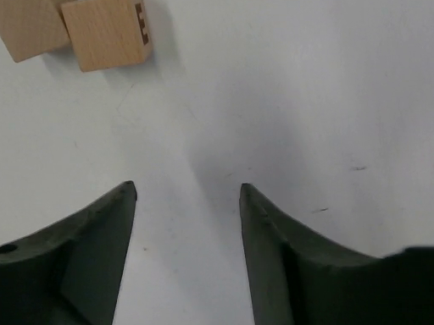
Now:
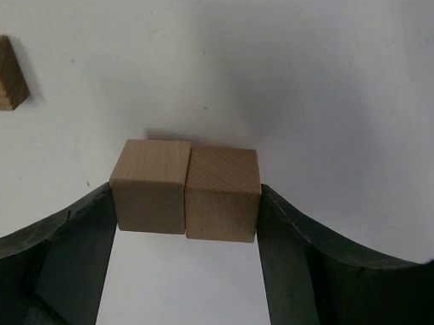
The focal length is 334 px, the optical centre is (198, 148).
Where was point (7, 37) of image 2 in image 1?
out of view
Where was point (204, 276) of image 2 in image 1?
hidden
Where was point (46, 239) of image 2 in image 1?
on the gripper
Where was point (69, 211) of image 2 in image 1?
on the gripper
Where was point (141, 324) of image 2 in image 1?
hidden
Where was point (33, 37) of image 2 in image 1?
out of view
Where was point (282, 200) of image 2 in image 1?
on the gripper
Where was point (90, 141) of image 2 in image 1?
out of view
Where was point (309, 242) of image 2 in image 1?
on the gripper
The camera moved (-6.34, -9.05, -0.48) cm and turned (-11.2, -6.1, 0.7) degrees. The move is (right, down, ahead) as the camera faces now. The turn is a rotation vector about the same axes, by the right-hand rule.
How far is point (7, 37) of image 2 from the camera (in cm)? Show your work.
Match in image 1: out of view, so can't triangulate
Depth ≈ 14.4 cm
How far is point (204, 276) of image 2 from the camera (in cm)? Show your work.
Match in image 1: hidden, so can't triangulate
Depth ≈ 24.5 cm
